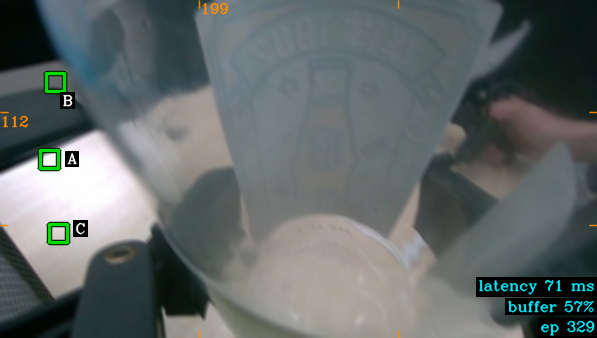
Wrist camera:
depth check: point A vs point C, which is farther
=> point A
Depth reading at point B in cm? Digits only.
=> 109.7
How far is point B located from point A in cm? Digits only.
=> 96.6
